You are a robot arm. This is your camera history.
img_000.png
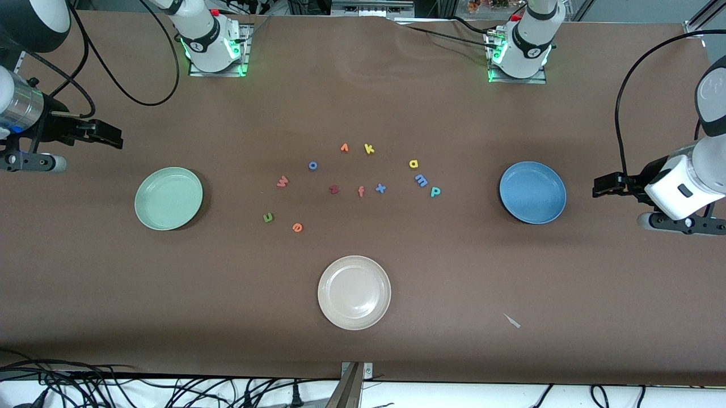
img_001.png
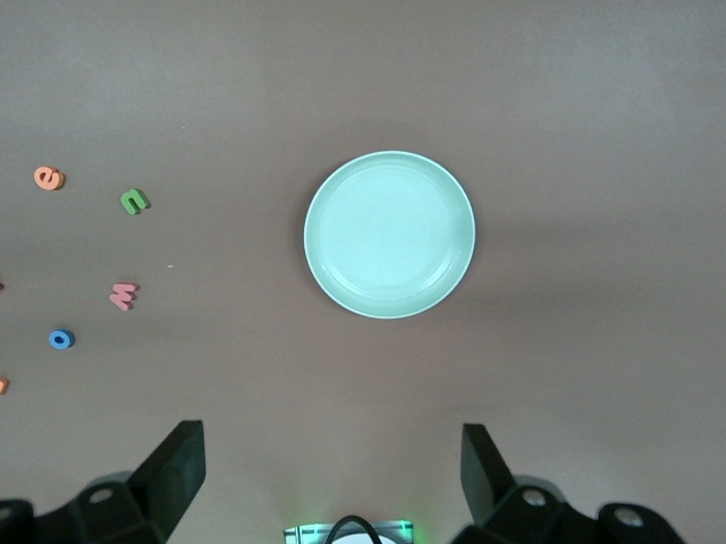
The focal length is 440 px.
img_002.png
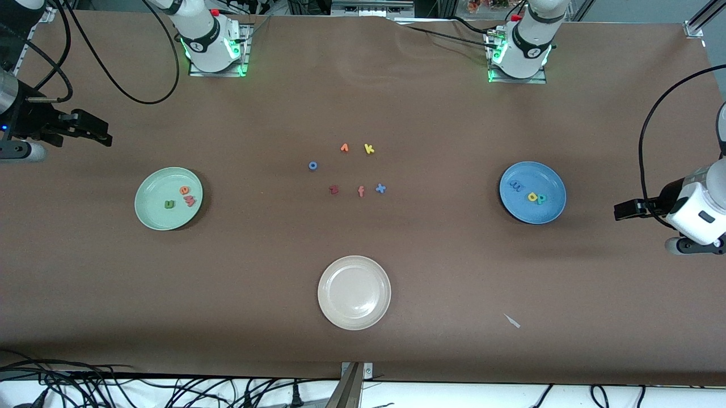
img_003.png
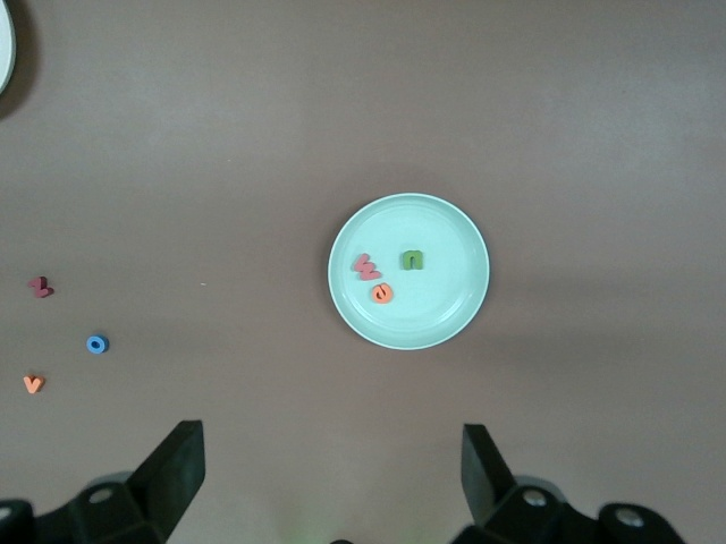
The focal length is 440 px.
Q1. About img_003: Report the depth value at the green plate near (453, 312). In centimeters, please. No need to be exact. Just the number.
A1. 56

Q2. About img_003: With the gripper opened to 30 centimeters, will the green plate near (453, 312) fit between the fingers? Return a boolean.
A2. true

